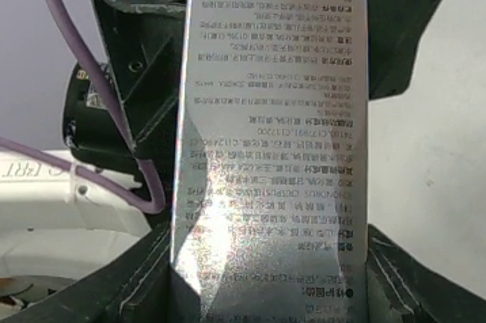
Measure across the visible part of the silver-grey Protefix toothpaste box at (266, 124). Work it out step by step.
True span ≈ 4.2 cm
Endpoints: (179, 124), (365, 124)
Apparent span = 365 - 179 = 186 px
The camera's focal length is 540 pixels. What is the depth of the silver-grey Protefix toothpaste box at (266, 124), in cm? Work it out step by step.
Depth = focal length · true span / apparent span = 540 · 4.2 / 186 = 12.2 cm
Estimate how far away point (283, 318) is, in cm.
10.9
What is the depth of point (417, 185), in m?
0.524
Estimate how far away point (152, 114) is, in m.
0.226
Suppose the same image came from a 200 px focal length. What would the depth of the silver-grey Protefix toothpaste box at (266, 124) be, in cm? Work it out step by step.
Depth = focal length · true span / apparent span = 200 · 4.2 / 186 = 4.5 cm
